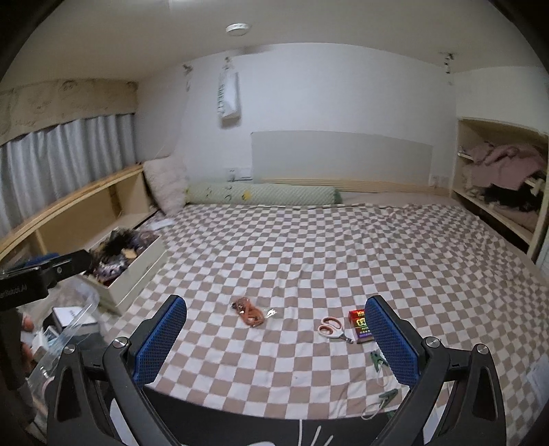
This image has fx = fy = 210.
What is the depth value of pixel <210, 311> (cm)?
51.9 cm
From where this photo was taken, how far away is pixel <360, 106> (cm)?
94.9 cm
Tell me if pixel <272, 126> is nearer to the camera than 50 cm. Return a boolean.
False
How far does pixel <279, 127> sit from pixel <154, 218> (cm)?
85.8 cm
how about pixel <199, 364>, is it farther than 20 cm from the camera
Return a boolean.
True
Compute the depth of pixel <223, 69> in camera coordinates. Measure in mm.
917 mm
